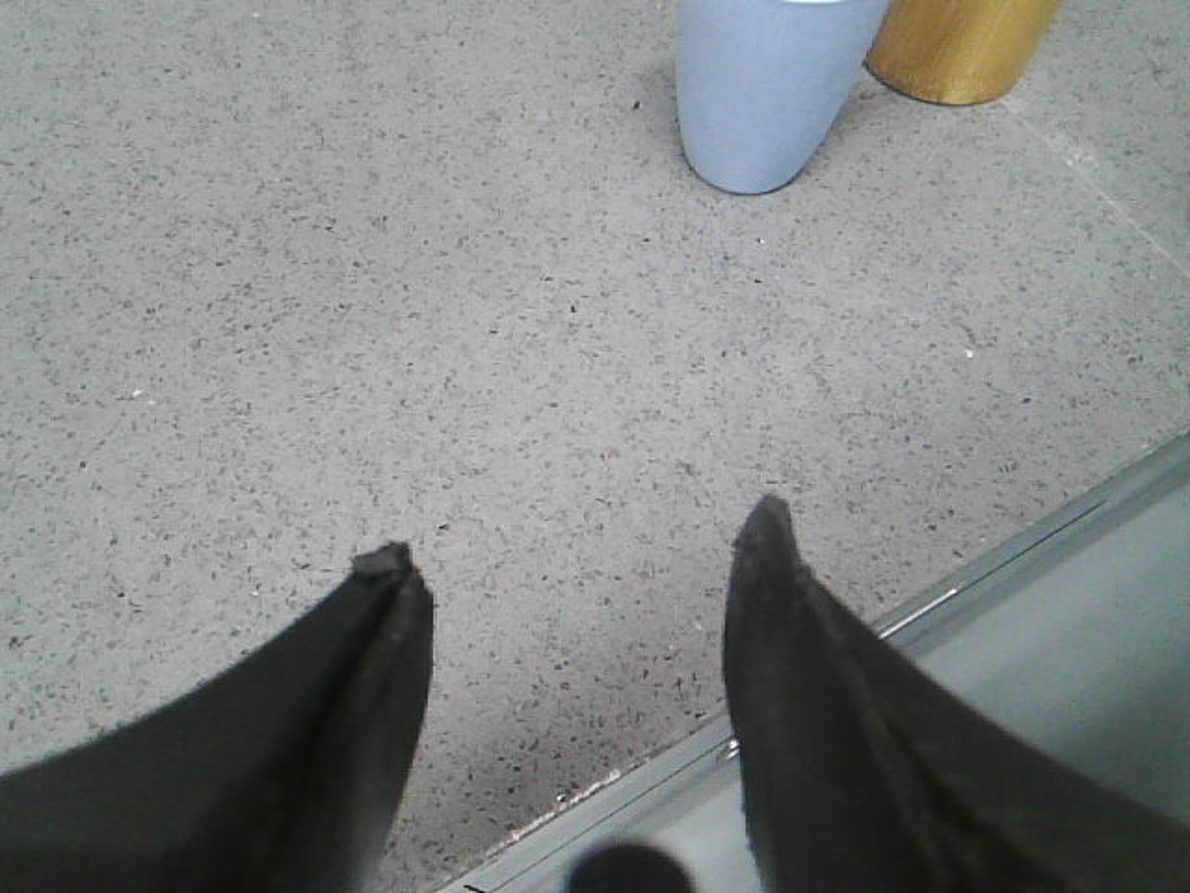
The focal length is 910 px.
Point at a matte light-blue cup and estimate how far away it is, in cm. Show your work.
Position in the image: (766, 66)
Edge pixels: (677, 96), (845, 96)
Size in the image = 845 - 677 = 168 px
Physical size ≈ 6.5 cm
Distance = focal length × physical size / size in the image = 910 × 6.5 / 168 = 35.2 cm
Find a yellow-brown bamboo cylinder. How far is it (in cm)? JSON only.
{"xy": [943, 51], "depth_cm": 40.5}
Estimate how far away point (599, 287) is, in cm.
36.9
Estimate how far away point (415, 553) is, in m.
0.31
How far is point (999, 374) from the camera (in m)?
0.35
